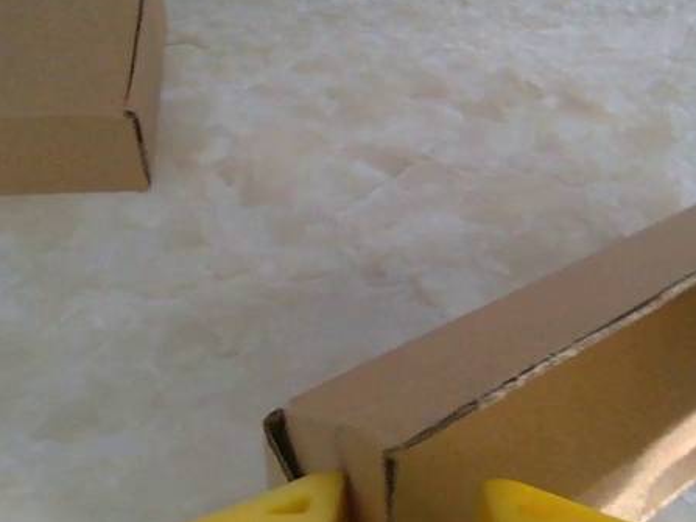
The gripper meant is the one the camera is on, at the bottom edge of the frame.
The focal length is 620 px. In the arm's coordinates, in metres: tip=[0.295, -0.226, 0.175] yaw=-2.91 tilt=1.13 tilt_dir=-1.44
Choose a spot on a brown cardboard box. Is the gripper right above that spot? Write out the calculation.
Brown cardboard box: at (45, 35)
Going straight down, the gripper lands: below the picture
Error right in the picture ≈ -0.170 m
Error up in the picture ≈ 0.260 m
Picture right, in the arm's axes = (cos(yaw), sin(yaw)) = (cos(-2.91), sin(-2.91)) = (-0.973, -0.230)
Picture up, in the arm's axes = (-sin(yaw), cos(yaw)) = (0.230, -0.973)
Move = error right × picture right + error up × picture up = -0.170 × (-0.973, -0.230) + 0.260 × (0.230, -0.973) = (0.225, -0.214) m
New position = tip + move = (0.295, -0.226) + (0.225, -0.214) = (0.520, -0.440) m
Length of the move = √(0.225² + (-0.214)²) = 0.311 m
Lined up (within 0.02 m)? 0.311 ≥ 0.02, so no
